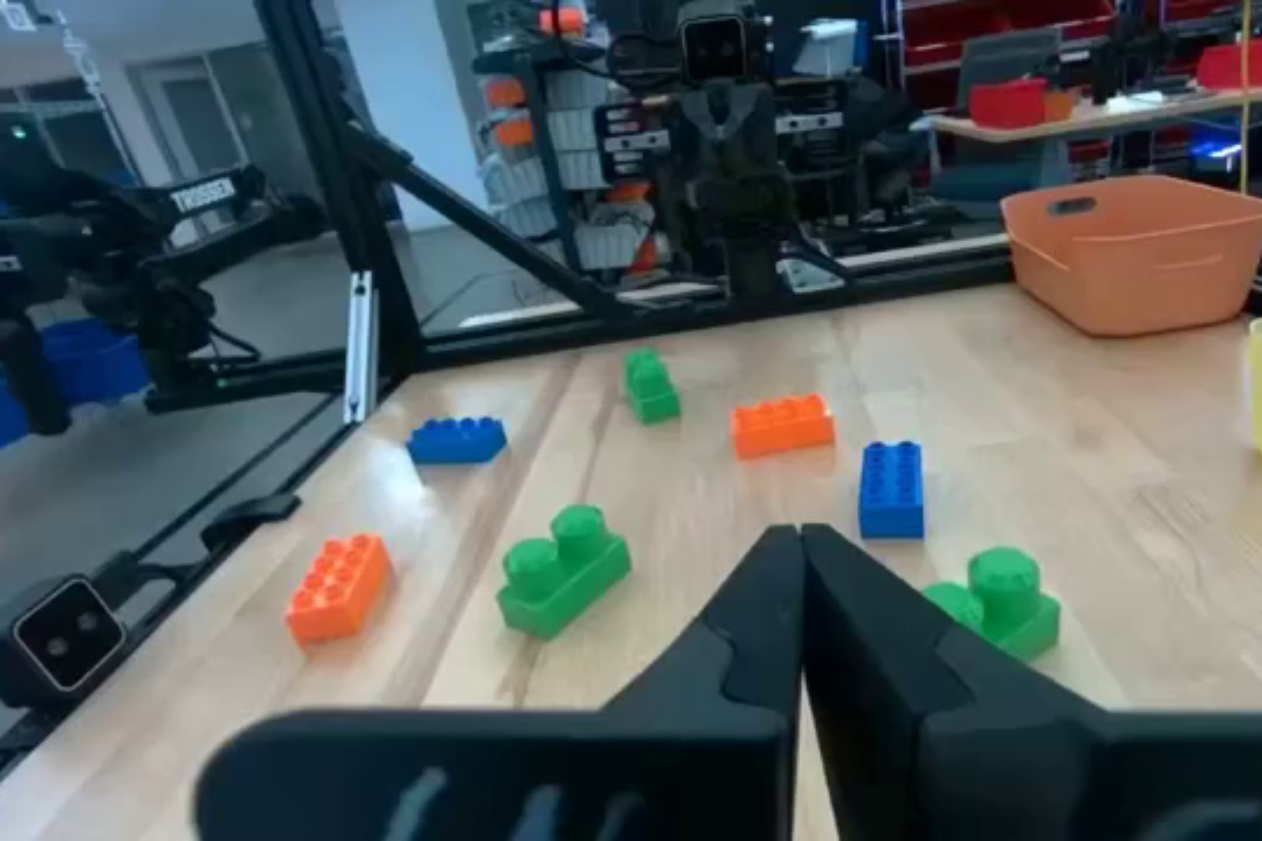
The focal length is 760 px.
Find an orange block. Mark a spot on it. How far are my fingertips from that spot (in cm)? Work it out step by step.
Where the fingertips would meet: at (795, 554), depth ≈ 10.9 cm
Orange block: at (788, 424), depth ≈ 47.5 cm
Ahead = object depth - fingertip depth = 47.5 - 10.9 = 36.6 cm
Right of the fingertips ≈ 3.1 cm
Down from the fingertips ≈ -2.0 cm
Straight-line distance = sqrt(ahead^2 + right^2 + down^2) = sqrt(36.6^2 + 3.1^2 + (-2.0)^2) = 36.8 cm
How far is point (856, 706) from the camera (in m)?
0.073
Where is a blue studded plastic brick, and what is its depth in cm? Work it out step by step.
Pixel: (891, 489)
Opposite edges: (861, 490), (921, 490)
Apparent size = 921 - 861 = 60 px
Actual size ≈ 3.0 cm
Depth = focal length * actual size / apparent size = 760 * 3.0 / 60 = 38.0 cm
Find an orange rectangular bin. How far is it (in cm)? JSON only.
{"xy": [1134, 246], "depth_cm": 51.3}
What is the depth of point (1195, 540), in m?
0.342
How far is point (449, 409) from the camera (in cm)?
64.5
